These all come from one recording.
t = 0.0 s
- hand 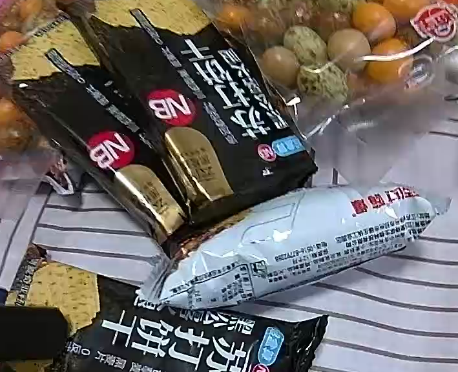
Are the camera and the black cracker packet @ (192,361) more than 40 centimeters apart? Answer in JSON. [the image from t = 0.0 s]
{"result": false}

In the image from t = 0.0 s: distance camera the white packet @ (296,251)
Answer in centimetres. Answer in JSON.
{"result_cm": 14.6}

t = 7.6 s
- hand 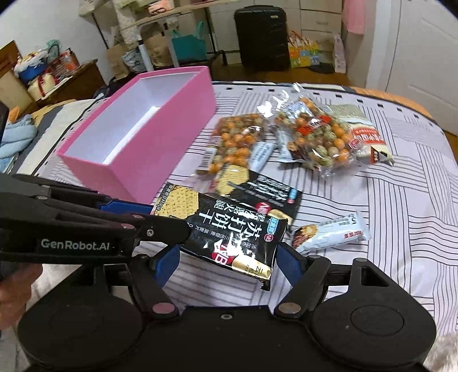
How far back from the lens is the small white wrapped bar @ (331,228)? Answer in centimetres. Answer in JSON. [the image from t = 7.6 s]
{"result_cm": 21.9}

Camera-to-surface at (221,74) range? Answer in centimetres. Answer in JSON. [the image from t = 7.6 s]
{"result_cm": 145.3}

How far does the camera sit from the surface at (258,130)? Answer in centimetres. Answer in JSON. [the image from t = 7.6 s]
{"result_cm": 32.6}

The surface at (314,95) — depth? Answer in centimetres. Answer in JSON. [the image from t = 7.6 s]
{"result_cm": 42.0}

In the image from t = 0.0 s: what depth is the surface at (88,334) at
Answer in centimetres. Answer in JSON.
{"result_cm": 15.1}

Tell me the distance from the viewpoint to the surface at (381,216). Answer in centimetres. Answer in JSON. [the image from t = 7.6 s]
{"result_cm": 24.0}

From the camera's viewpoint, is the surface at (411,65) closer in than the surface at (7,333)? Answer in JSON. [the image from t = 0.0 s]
{"result": false}

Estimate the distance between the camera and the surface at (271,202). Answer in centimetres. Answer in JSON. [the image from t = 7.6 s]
{"result_cm": 25.5}

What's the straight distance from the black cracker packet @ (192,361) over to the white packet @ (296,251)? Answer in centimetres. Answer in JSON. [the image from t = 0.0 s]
{"result_cm": 4.7}

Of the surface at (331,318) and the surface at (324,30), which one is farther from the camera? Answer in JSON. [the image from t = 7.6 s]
{"result": "surface at (324,30)"}

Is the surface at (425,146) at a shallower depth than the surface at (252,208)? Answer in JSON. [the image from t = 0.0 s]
{"result": false}

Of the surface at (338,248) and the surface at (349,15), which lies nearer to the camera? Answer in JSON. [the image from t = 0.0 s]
{"result": "surface at (338,248)"}

